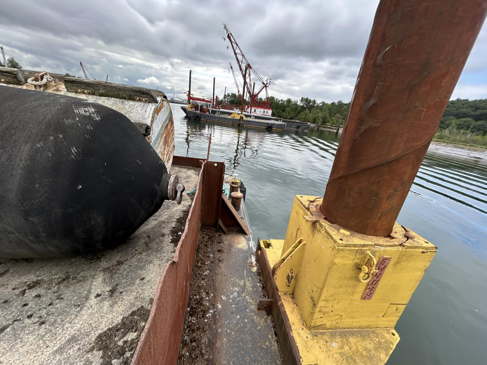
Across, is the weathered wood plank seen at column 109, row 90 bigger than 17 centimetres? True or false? true
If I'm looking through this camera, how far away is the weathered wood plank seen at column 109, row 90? about 4.920 metres
